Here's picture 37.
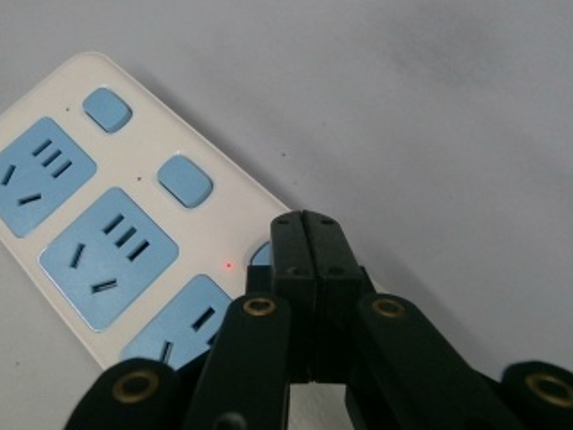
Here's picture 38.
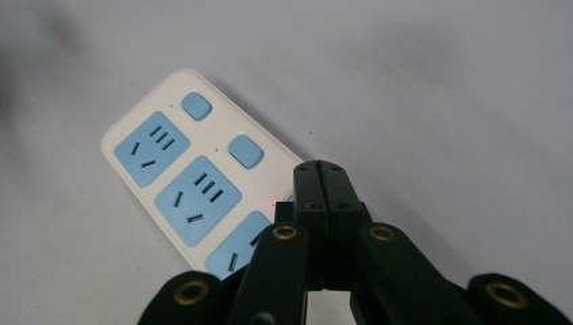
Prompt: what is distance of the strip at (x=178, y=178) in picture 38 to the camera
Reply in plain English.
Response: The camera sees the strip at (x=178, y=178) in picture 38 at a depth of 15 cm.

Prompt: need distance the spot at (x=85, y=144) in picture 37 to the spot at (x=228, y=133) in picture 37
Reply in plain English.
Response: Taking depth into account, the spot at (x=85, y=144) in picture 37 and the spot at (x=228, y=133) in picture 37 are 6 cm apart.

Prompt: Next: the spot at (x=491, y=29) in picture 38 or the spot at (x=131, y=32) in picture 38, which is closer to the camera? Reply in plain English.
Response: Looking at the spot at (x=491, y=29) in picture 38 and the spot at (x=131, y=32) in picture 38, what sits nearer the lens is the spot at (x=491, y=29) in picture 38.

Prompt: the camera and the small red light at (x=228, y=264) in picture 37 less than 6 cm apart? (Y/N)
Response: N.

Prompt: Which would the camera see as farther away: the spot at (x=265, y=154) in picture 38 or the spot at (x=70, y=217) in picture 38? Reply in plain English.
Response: Of the pair the spot at (x=265, y=154) in picture 38 and the spot at (x=70, y=217) in picture 38, the one farther out is the spot at (x=70, y=217) in picture 38.

